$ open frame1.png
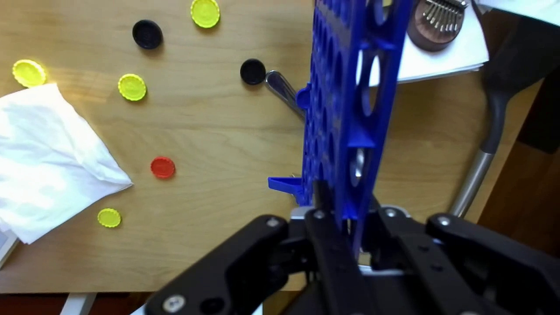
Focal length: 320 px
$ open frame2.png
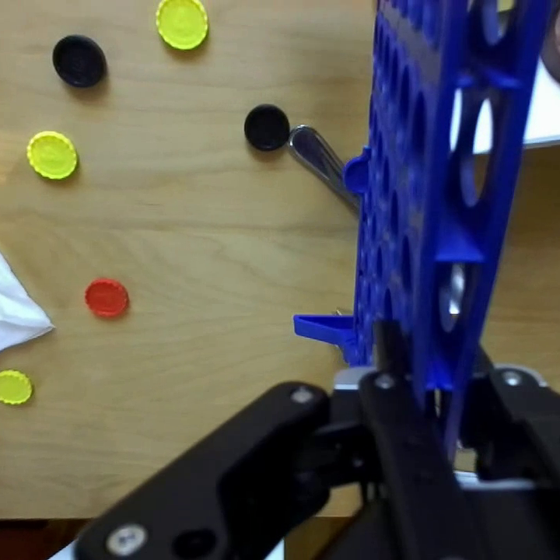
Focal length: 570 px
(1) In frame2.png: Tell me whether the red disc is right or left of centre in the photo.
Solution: Left.
